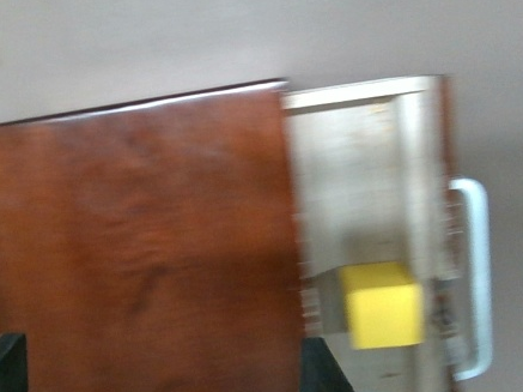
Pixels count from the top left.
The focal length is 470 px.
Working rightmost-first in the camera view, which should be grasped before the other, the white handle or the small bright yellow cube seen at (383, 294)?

the white handle

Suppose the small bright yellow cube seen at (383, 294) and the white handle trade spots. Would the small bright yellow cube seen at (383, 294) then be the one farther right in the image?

yes

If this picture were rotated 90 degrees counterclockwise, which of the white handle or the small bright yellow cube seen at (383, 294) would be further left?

the white handle

